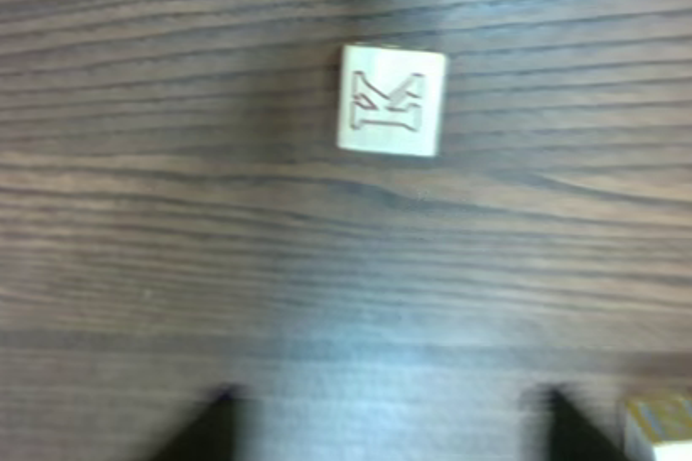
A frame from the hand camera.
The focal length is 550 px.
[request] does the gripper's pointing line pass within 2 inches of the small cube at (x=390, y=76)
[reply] Yes
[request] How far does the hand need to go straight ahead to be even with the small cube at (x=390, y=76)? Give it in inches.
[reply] 3.5 inches
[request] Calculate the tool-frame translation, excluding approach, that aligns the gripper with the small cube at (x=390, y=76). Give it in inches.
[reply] 0.1 inches right / 1.6 inches up
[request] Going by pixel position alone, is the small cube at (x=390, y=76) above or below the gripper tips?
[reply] Above
